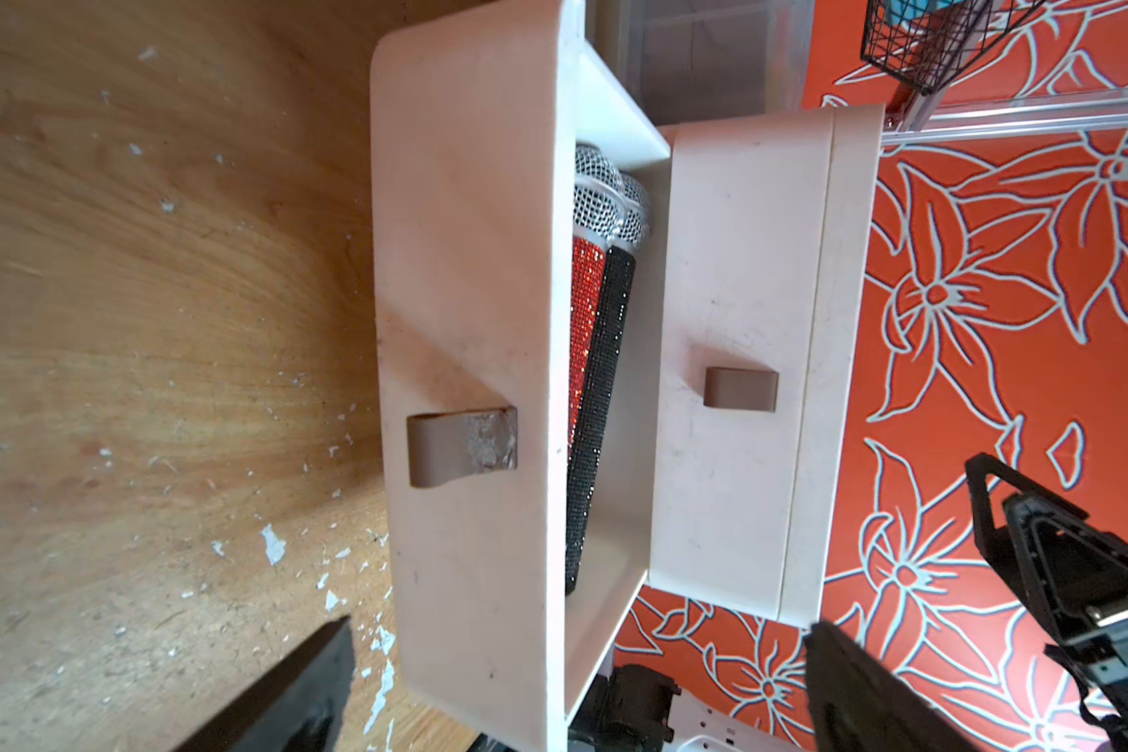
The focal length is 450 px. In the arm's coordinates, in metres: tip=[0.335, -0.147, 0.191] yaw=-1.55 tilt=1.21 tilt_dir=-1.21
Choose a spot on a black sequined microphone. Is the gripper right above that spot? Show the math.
Black sequined microphone: pixel (598, 362)
Going straight down, the gripper lands at: (117, 512)
Offset right in the picture: about 0.164 m
Offset up in the picture: about 0.039 m
Picture right, in the arm's axes = (cos(yaw), sin(yaw)) = (cos(-1.55), sin(-1.55)) = (0.021, -1.000)
Picture up, in the arm's axes = (-sin(yaw), cos(yaw)) = (1.000, 0.021)
Move = offset right * picture right + offset up * picture up = 0.164 * (0.021, -1.000) + 0.039 * (1.000, 0.021) = (0.042, -0.163) m
Goal = tip + move = (0.335, -0.147) + (0.042, -0.163) = (0.377, -0.310) m
Distance to move = sqrt(0.042^2 + (-0.163)^2) = 0.168 m
Lined up (within 0.02 m)? 0.168 >= 0.02, so no
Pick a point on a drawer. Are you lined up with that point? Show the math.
Drawer: pixel (492, 87)
Going straight down, the gripper lands at: (117, 512)
Offset right in the picture: about 0.051 m
Offset up in the picture: about 0.130 m
Picture right, in the arm's axes = (cos(yaw), sin(yaw)) = (cos(-1.55), sin(-1.55)) = (0.021, -1.000)
Picture up, in the arm's axes = (-sin(yaw), cos(yaw)) = (1.000, 0.021)
Move = offset right * picture right + offset up * picture up = 0.051 * (0.021, -1.000) + 0.130 * (1.000, 0.021) = (0.131, -0.048) m
Goal = tip + move = (0.335, -0.147) + (0.131, -0.048) = (0.466, -0.195) m
Distance to move = sqrt(0.131^2 + (-0.048)^2) = 0.140 m
Lined up (within 0.02 m)? 0.140 >= 0.02, so no
